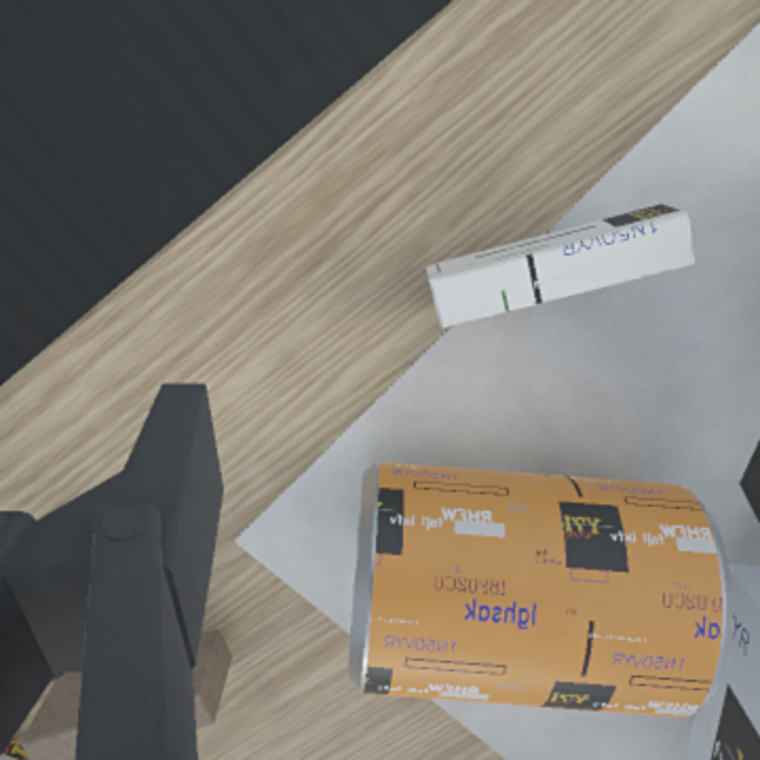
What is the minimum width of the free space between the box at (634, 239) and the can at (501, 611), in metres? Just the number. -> 0.05
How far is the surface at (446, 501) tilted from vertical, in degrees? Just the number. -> 18
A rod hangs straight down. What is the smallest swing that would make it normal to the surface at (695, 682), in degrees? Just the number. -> 8
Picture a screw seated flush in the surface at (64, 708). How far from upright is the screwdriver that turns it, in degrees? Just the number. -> 90
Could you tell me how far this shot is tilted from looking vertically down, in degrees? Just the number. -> 19
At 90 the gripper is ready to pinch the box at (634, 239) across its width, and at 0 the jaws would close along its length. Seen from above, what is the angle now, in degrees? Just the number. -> 15
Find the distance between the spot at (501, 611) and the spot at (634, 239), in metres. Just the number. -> 0.12
